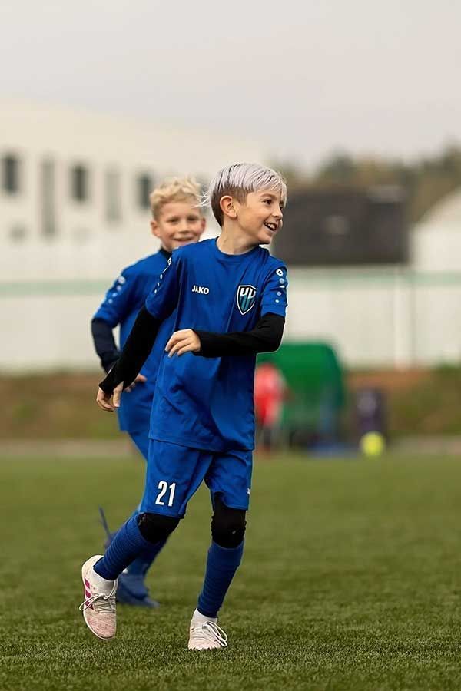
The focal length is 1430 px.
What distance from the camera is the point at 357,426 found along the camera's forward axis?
85.6ft

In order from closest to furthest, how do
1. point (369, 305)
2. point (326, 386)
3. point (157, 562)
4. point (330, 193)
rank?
point (157, 562), point (326, 386), point (369, 305), point (330, 193)

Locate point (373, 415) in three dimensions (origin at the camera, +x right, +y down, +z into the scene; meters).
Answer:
(2.57, 1.27, 25.75)

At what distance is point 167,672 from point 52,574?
3798 mm

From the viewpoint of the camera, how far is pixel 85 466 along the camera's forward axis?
20250 millimetres

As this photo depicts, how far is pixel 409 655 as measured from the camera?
5336 mm

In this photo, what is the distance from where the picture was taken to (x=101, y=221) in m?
54.2

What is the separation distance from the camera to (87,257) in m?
35.7

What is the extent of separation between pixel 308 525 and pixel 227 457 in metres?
6.60

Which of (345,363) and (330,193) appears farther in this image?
(330,193)

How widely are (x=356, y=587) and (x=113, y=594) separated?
2477 mm

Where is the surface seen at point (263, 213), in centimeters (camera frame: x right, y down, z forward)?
(13, -51, 550)

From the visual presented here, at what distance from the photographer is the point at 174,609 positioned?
7.02 meters

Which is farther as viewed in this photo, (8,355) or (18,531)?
(8,355)

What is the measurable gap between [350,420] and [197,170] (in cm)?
2972

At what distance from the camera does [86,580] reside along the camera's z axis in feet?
18.7

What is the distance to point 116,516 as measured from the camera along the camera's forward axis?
1260cm

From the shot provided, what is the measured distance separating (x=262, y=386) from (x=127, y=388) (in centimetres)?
1895

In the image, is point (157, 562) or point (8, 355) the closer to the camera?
point (157, 562)

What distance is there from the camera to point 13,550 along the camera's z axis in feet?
33.2

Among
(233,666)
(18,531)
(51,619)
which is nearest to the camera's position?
(233,666)

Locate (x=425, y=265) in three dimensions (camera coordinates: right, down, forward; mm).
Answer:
(6583, -2714, 48281)

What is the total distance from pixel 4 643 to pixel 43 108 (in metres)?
44.6
